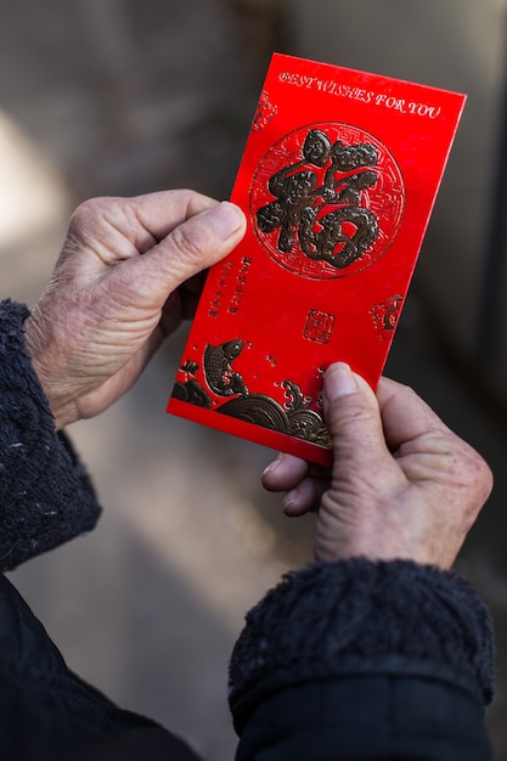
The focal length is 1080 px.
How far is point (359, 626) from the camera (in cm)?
41.1
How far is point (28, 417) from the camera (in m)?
0.50
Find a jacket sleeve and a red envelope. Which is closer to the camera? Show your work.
Jacket sleeve: pixel (364, 668), depth ≈ 40.3 cm
Red envelope: pixel (314, 248), depth ≈ 52.3 cm
Comparison: 40.3 < 52.3
Answer: jacket sleeve
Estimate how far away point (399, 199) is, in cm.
51.2
